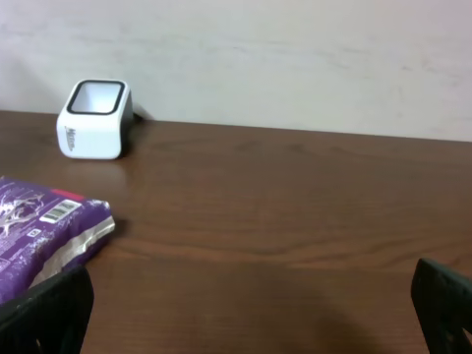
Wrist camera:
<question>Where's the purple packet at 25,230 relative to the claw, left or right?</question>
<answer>Left, I think.</answer>
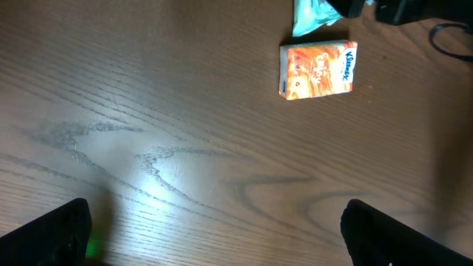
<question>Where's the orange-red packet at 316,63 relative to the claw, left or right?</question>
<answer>Right, I think.</answer>
